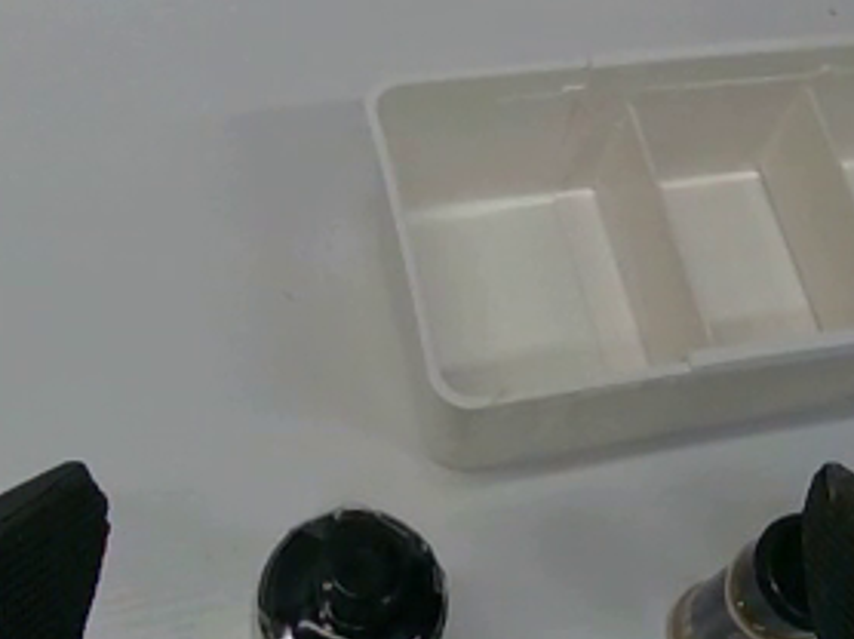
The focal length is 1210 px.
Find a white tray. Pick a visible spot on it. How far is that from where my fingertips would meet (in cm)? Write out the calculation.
Where the fingertips would meet: pixel (444, 481), depth ≈ 14.9 cm
White tray: pixel (655, 244), depth ≈ 51.6 cm
Ahead = object depth - fingertip depth = 51.6 - 14.9 = 36.7 cm
Right of the fingertips ≈ 7.5 cm
Down from the fingertips ≈ -6.0 cm
Total distance = sqrt(ahead^2 + right^2 + down^2) = sqrt(36.7^2 + 7.5^2 + (-6.0)^2) = 37.9 cm
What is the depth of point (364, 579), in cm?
35.3
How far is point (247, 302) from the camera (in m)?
0.521
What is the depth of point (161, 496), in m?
0.478
